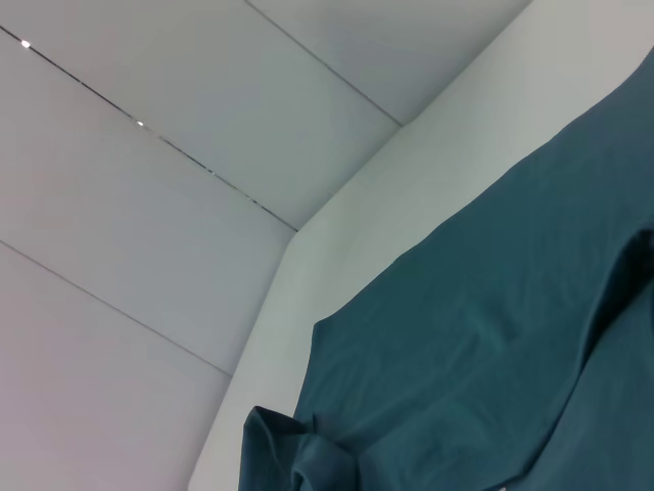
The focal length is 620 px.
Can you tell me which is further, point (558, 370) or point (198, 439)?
point (198, 439)

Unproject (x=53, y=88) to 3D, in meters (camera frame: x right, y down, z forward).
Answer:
(-0.531, -0.302, 1.186)

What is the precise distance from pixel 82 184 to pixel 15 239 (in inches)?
6.37

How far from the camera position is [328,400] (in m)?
0.684

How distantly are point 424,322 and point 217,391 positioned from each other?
609 millimetres

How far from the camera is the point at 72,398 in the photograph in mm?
966

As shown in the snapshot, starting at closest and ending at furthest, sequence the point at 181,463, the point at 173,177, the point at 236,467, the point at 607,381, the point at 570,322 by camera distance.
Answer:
the point at 607,381 < the point at 570,322 < the point at 236,467 < the point at 181,463 < the point at 173,177

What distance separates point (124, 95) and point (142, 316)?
42.9 centimetres

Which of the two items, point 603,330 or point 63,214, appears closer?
point 603,330

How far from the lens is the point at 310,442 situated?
0.591 metres

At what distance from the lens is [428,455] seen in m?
0.469

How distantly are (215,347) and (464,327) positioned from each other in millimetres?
698

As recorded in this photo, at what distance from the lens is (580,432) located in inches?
14.00

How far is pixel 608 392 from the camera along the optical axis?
0.353 metres

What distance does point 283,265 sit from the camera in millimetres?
1280

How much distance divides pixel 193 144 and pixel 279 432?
0.762 metres

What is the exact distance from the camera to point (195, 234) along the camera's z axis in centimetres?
122.3

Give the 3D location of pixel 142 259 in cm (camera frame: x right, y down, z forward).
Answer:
(-35.0, 2.1, 114.1)

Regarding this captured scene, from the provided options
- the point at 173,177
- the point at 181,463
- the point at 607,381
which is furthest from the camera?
the point at 173,177

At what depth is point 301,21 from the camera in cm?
101.2

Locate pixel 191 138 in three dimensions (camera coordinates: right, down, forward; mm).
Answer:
(-281, -216, 1230)

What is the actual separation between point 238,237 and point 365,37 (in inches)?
19.05

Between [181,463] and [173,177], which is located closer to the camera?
[181,463]
